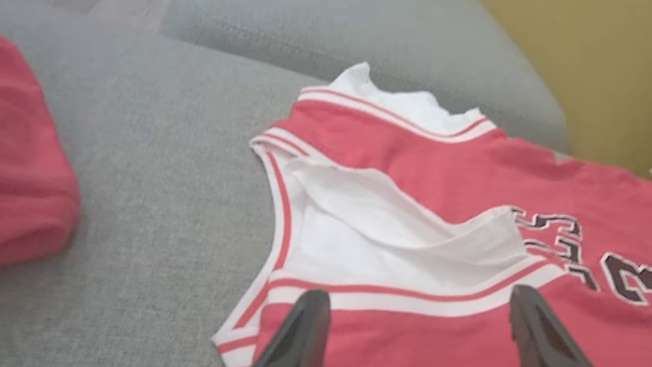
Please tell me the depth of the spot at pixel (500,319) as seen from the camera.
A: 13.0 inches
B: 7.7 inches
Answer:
B
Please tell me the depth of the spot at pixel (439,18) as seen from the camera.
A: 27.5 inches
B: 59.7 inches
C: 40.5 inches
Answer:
A
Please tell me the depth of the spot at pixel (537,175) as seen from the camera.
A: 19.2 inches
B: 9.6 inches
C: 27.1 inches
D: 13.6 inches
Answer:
D
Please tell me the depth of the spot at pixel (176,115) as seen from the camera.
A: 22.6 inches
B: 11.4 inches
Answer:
B
